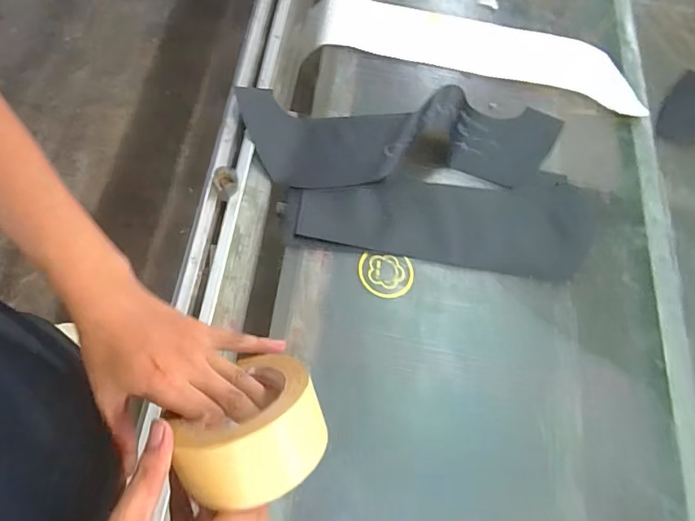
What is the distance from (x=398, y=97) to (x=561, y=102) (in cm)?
28.1

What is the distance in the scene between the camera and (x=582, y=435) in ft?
2.15

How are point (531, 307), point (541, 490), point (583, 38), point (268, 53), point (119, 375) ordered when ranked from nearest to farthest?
point (119, 375) < point (541, 490) < point (531, 307) < point (268, 53) < point (583, 38)

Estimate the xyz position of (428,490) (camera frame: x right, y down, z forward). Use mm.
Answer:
(101, 292, 622)

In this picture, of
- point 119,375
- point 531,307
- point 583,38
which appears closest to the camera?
point 119,375

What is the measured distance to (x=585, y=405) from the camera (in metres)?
0.67

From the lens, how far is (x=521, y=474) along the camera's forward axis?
636 millimetres

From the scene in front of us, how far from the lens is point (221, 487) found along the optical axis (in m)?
0.30

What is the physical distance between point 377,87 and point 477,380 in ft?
1.67

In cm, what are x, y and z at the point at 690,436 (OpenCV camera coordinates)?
(45.4, 23.5, 68.8)

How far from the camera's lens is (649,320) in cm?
74.2

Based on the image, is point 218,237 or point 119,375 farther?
point 218,237

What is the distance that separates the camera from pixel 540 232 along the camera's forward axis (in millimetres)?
768

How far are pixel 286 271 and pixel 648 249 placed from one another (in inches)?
21.60

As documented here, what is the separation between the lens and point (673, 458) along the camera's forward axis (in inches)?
26.26

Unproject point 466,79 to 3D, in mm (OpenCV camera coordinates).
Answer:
(204, -316, 854)

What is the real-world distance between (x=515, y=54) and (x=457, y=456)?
689mm

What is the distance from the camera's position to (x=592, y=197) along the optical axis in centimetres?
80.6

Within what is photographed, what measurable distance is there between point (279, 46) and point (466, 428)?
0.67m

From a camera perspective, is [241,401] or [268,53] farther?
[268,53]

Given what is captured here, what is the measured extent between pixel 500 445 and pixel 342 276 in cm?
30.2

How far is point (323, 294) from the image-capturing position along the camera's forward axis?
0.66 metres

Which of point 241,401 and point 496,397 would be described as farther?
point 496,397
